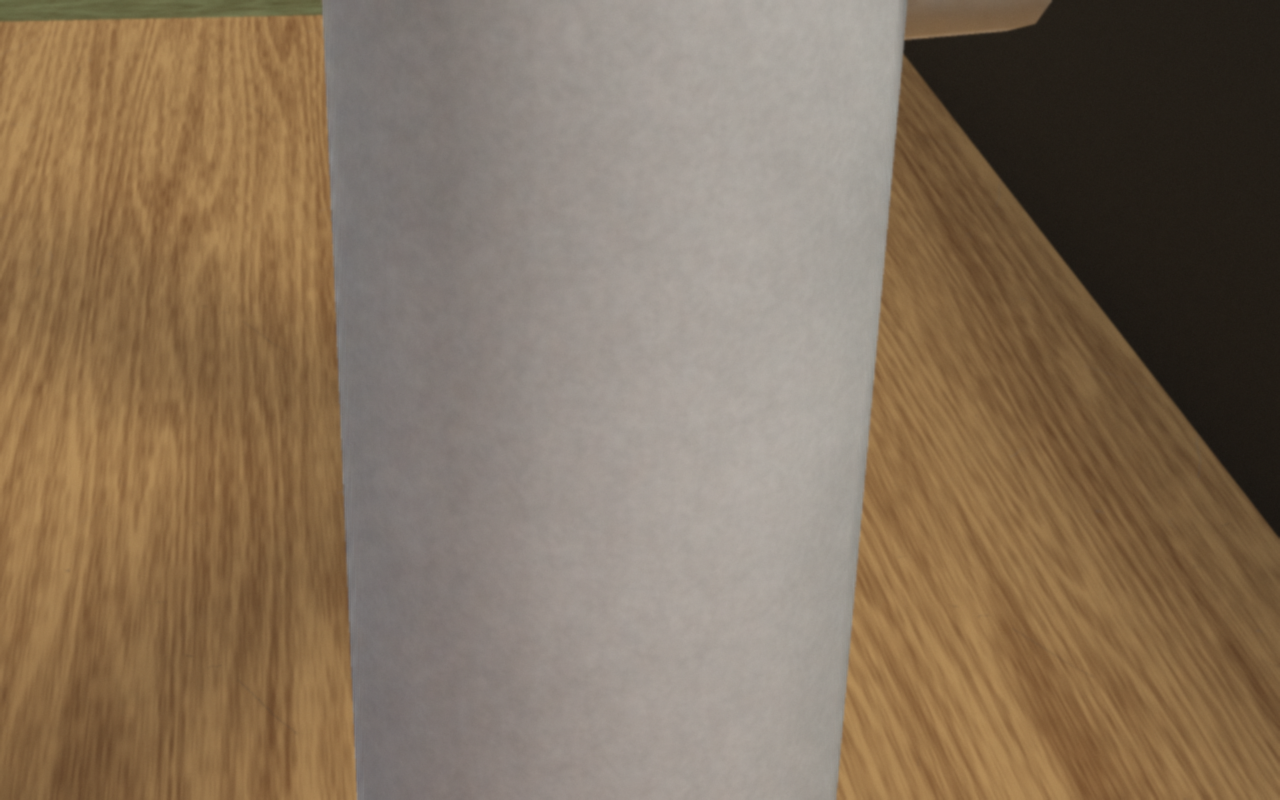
The surface at (458, 262) has a depth from the camera of 6.8 inches.
The estimated distance from the surface at (382, 675) to the surface at (595, 795) is 0.9 inches.
Between the surface at (164, 487) and the surface at (668, 665), the lens is nearest to the surface at (668, 665).
From where the picture was taken, the surface at (186, 694) is about 25.5 inches away.
The camera is separated from the surface at (382, 675) by 7.9 inches.
The surface at (595, 795) lies at roughly 7.6 inches from the camera.
